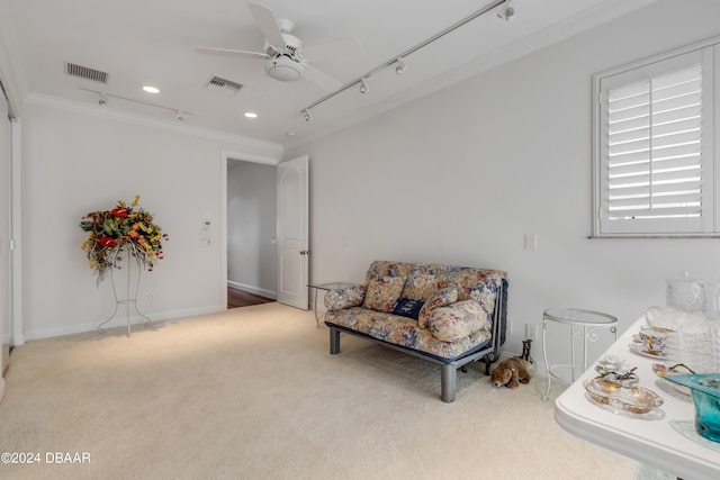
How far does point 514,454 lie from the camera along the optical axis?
1799 millimetres

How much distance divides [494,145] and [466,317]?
1.60 m

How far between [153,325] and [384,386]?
334 centimetres

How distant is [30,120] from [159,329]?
272 centimetres

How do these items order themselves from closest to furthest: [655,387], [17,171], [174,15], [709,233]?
[655,387] → [709,233] → [174,15] → [17,171]

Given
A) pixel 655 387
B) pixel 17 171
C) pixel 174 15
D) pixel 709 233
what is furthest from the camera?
pixel 17 171

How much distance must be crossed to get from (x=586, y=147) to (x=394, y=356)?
236 cm

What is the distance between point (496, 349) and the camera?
284cm

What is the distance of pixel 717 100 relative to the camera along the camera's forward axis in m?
2.00

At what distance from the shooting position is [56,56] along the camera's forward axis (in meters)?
2.96

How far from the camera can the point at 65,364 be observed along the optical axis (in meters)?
3.04

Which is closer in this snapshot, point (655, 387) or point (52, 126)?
point (655, 387)

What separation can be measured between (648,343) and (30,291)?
532 centimetres

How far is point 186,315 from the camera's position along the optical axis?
4.81 m

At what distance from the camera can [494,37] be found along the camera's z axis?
2.72 m

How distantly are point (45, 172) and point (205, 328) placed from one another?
2506 millimetres

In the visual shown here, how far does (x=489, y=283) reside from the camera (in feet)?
9.04

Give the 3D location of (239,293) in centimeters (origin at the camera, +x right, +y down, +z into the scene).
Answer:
(-241, 108, 677)

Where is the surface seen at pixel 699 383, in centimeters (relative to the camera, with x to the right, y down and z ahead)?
(71, 30, 71)

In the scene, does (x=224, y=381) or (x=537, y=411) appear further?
(x=224, y=381)

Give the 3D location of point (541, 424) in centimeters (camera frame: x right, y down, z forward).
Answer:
(111, 113, 207)

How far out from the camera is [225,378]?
9.12ft
